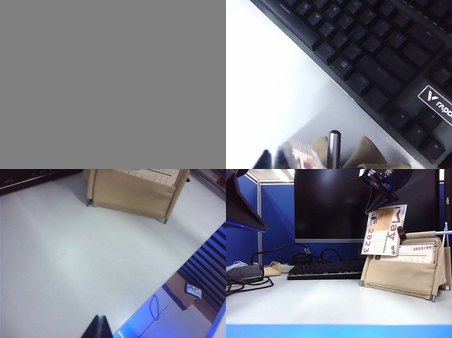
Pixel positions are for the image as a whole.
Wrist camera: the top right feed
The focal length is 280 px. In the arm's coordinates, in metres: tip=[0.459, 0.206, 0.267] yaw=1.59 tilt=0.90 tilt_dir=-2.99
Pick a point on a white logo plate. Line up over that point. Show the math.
White logo plate: pixel (442, 106)
Where the gripper would land: (326, 146)
Gap right in the image ≈ 0.112 m
Gap up in the image ≈ 0.038 m
Image right, in the arm's axes = (cos(yaw), sin(yaw)) = (cos(1.59), sin(1.59)) = (-0.019, 1.000)
Image up, in the arm's axes = (-sin(yaw), cos(yaw)) = (-1.000, -0.019)
Move = gap right × image right + gap up × image up = 0.112 × (-0.019, 1.000) + 0.038 × (-1.000, -0.019) = (-0.040, 0.111) m
New position = tip + move = (0.459, 0.206) + (-0.040, 0.111) = (0.419, 0.317) m
Distance to move = √((-0.040)² + 0.111²) = 0.118 m
Lined up before the move (within 0.02 m)? 0.118 ≥ 0.02, so no
